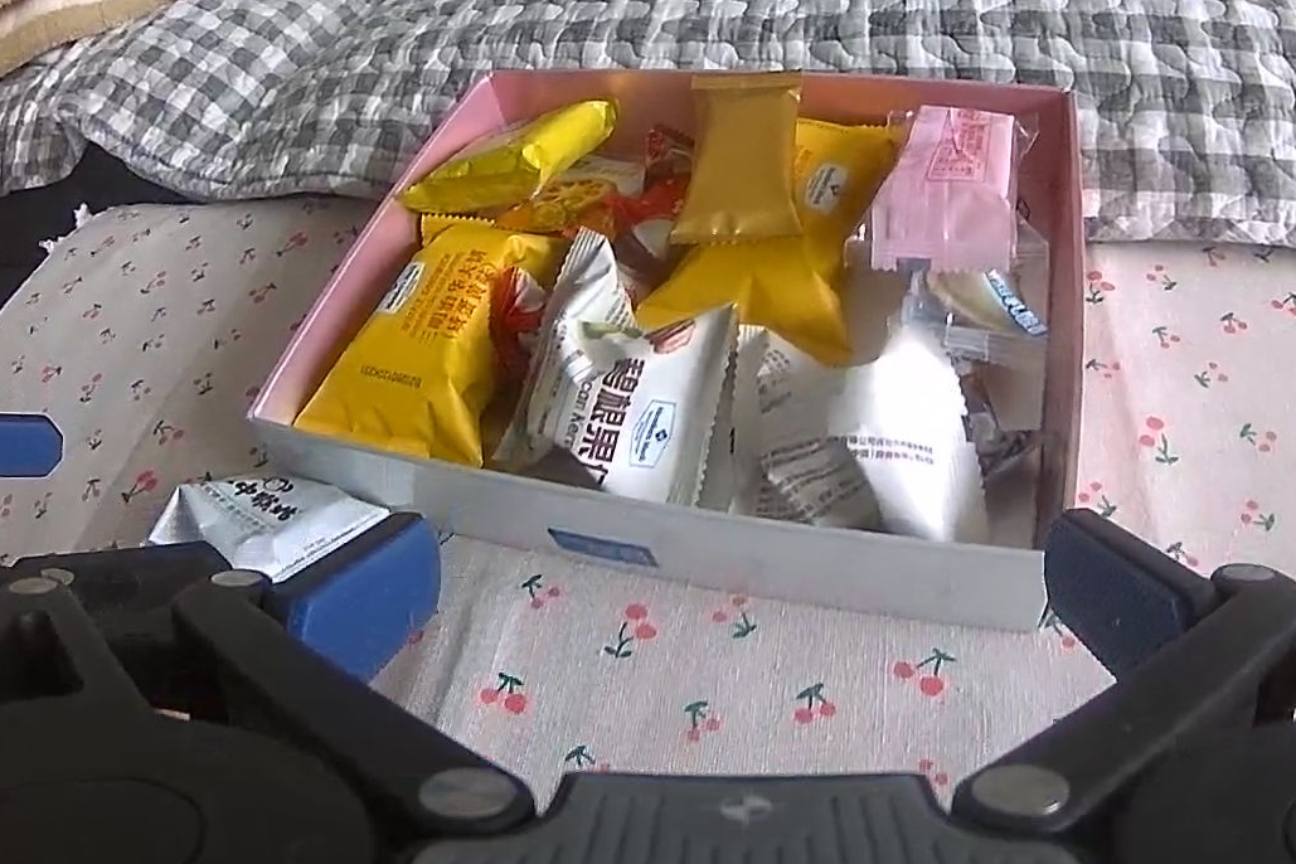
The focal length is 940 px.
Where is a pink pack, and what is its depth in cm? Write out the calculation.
Location: (940, 189)
Edge pixels: (880, 187), (1012, 192)
Size in pixels = √((1012 - 880)² + (192 - 187)²) = 132 px
Physical size ≈ 3.8 cm
Distance from the camera = focal length × physical size / size in pixels = 940 × 3.8 / 132 = 27.1 cm
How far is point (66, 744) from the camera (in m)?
0.051
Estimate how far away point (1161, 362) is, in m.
0.317
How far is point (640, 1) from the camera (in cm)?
46.1
